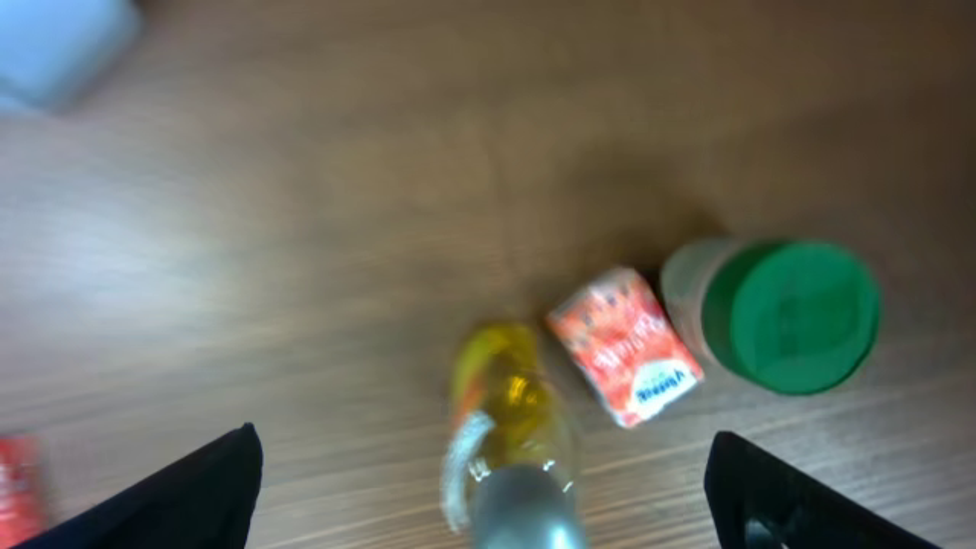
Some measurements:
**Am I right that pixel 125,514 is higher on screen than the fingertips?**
No.

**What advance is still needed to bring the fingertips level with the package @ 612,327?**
In the gripper's forward direction, the gap from the tips to the package @ 612,327 measures 6.0 inches.

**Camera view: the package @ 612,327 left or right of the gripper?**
To reach the package @ 612,327, the hand has to go right.

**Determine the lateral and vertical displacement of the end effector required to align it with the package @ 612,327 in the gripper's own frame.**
The in-plane displacement from the gripper axis to the package @ 612,327 amounts to 2.6 inches right and 2.5 inches down.

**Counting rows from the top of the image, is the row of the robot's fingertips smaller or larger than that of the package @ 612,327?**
The row number is larger for the robot's fingertips.

